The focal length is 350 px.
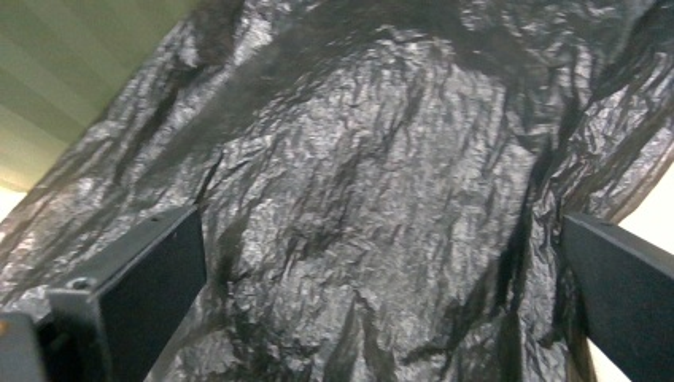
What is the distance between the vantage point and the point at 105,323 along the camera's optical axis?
55 millimetres

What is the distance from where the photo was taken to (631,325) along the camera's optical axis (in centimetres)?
6.9

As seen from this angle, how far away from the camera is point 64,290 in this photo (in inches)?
2.08

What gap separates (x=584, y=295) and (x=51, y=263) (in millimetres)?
151

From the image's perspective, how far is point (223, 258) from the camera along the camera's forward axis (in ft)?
0.34

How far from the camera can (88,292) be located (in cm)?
5.3

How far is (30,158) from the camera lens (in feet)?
0.53

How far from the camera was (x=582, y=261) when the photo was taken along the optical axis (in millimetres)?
79

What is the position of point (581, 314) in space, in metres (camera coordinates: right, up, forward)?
(0.057, -0.029, 0.080)

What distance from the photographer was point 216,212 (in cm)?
11.3

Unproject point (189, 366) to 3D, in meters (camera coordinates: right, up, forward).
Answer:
(-0.039, -0.046, 0.091)

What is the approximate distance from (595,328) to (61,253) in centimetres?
15.2
